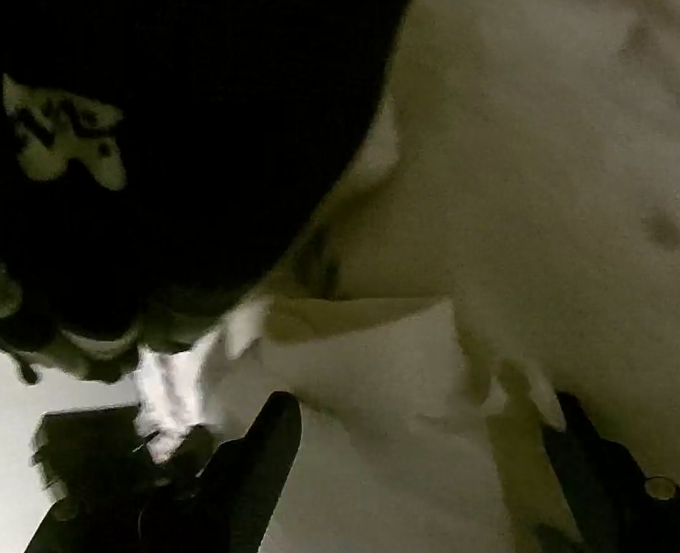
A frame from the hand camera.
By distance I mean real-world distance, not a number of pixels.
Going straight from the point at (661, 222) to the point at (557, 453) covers 54 millimetres.
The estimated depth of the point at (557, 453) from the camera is 82 millimetres.
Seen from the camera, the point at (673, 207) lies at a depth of 63 millimetres.
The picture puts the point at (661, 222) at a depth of 65 millimetres.
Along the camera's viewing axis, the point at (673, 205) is 63 millimetres out.
